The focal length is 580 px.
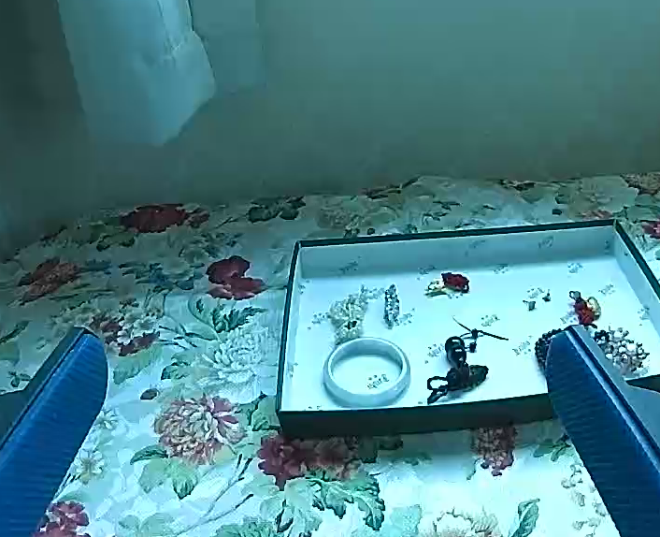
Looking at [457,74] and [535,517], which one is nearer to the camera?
[535,517]

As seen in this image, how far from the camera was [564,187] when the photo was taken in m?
0.694

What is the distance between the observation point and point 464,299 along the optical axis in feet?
1.729

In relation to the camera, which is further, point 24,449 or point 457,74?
point 457,74

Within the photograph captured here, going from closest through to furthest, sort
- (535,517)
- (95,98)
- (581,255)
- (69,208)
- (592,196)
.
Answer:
(535,517) → (95,98) → (581,255) → (592,196) → (69,208)

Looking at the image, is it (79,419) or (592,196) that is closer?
(79,419)

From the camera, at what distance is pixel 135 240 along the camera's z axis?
679 millimetres

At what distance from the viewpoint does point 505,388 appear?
1.439 feet

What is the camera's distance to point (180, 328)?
1.730 ft

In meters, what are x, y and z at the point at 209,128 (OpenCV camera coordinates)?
(-0.157, -0.180, 0.724)

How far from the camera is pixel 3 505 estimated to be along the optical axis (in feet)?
0.249

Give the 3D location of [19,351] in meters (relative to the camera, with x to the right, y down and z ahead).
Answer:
(-0.303, 0.091, 0.506)

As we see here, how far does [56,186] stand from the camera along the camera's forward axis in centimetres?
77.0

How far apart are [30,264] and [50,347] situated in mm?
196

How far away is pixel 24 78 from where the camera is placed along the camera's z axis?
0.613m

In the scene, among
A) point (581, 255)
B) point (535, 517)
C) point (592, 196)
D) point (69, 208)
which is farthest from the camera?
point (69, 208)

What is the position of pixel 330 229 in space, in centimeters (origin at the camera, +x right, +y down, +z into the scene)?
(0.1, -4.5, 66.3)

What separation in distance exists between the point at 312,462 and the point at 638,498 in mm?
348

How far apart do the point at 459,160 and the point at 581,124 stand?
18.6 centimetres

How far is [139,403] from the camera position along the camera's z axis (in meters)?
0.455

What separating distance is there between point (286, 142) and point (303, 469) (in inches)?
18.20

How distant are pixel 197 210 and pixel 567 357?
66.6 cm

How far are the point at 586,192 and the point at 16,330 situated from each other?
685 mm
